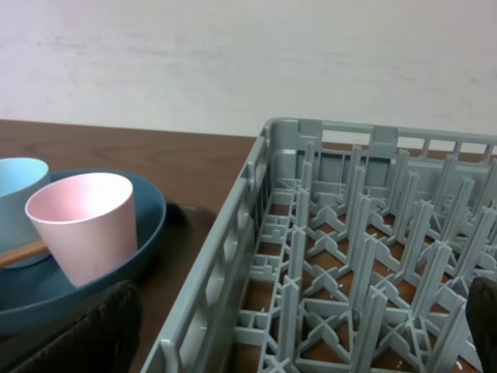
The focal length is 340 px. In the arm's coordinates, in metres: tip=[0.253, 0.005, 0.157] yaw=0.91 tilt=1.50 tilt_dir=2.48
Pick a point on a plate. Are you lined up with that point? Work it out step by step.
Plate: at (22, 296)
Spot straight below the gripper: below the image
Gap right in the image ≈ -0.228 m
Gap up in the image ≈ 0.134 m
Image right, in the arm's axes = (cos(yaw), sin(yaw)) = (cos(0.91), sin(0.91)) = (0.614, 0.790)
Image up, in the arm's axes = (-sin(yaw), cos(yaw)) = (-0.790, 0.614)
Move = gap right × image right + gap up × image up = -0.228 × (0.614, 0.790) + 0.134 × (-0.790, 0.614) = (-0.246, -0.098) m
Target = tip + move = (0.253, 0.005) + (-0.246, -0.098) = (0.007, -0.093) m
Length of the move = √((-0.246)² + (-0.098)²) = 0.265 m
Lined up (within 0.02 m)? 0.265 ≥ 0.02, so no
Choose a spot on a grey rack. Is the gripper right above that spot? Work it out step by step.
Grey rack: at (449, 219)
Spot straight below the gripper: below the image
Gap right in the image ≈ 0.170 m
Gap up in the image ≈ 0.235 m
Image right, in the arm's axes = (cos(yaw), sin(yaw)) = (cos(0.91), sin(0.91)) = (0.614, 0.790)
Image up, in the arm's axes = (-sin(yaw), cos(yaw)) = (-0.790, 0.614)
Move = gap right × image right + gap up × image up = 0.170 × (0.614, 0.790) + 0.235 × (-0.790, 0.614) = (-0.081, 0.279) m
Target = tip + move = (0.253, 0.005) + (-0.081, 0.279) = (0.172, 0.284) m
Length of the move = √((-0.081)² + 0.279²) = 0.291 m
Lined up (within 0.02 m)? 0.291 ≥ 0.02, so no
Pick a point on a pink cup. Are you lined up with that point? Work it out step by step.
Pink cup: at (82, 208)
Spot straight below the gripper: below the image
Gap right in the image ≈ -0.187 m
Gap up in the image ≈ 0.182 m
Image right, in the arm's axes = (cos(yaw), sin(yaw)) = (cos(0.91), sin(0.91)) = (0.614, 0.790)
Image up, in the arm's axes = (-sin(yaw), cos(yaw)) = (-0.790, 0.614)
Move = gap right × image right + gap up × image up = -0.187 × (0.614, 0.790) + 0.182 × (-0.790, 0.614) = (-0.259, -0.036) m
Target = tip + move = (0.253, 0.005) + (-0.259, -0.036) = (-0.006, -0.031) m
Length of the move = √((-0.259)² + (-0.036)²) = 0.261 m
Lined up (within 0.02 m)? 0.261 ≥ 0.02, so no
